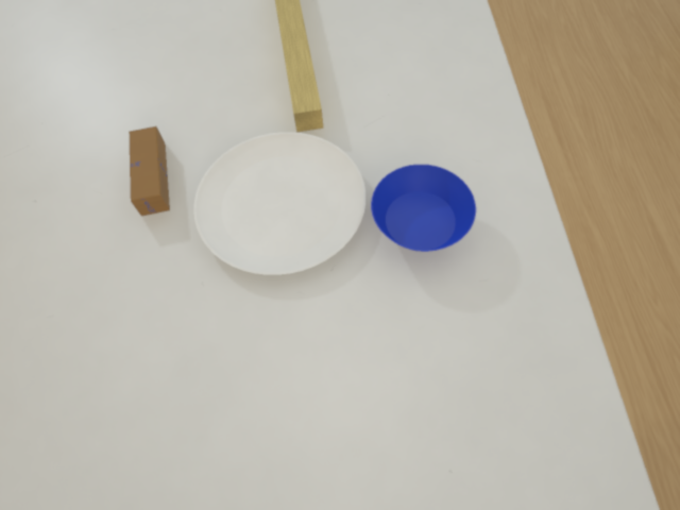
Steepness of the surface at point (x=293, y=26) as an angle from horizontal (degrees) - 0°
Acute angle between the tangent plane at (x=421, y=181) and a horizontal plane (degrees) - 61°
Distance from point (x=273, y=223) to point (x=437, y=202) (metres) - 0.137 m
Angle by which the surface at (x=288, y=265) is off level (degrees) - 26°
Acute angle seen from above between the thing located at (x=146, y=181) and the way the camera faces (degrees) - 8°
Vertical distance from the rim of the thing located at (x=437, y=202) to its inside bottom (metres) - 0.021 m
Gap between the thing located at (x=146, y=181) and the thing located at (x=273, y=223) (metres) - 0.024 m
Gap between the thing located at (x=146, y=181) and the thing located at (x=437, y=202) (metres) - 0.172 m
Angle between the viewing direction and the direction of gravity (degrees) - 29°
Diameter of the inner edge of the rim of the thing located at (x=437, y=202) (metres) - 0.079 m
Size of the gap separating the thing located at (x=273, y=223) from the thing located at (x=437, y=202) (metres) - 0.012 m
